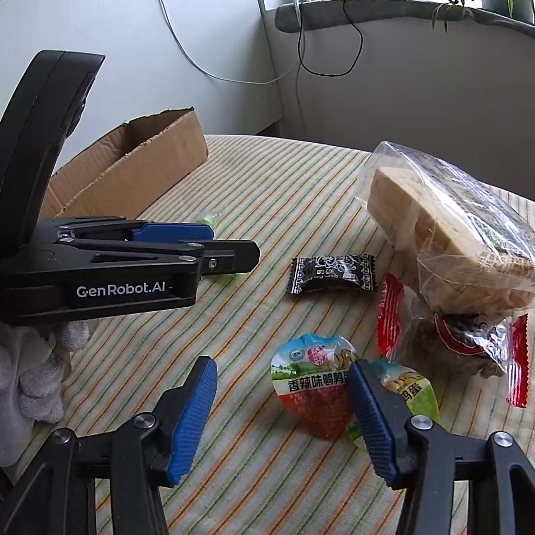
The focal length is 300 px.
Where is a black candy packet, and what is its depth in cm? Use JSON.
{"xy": [333, 273], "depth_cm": 16.5}
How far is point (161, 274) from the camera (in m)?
0.10
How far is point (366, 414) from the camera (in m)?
0.09
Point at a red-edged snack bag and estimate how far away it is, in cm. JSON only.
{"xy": [455, 341], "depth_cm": 10.7}
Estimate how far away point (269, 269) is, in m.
0.19
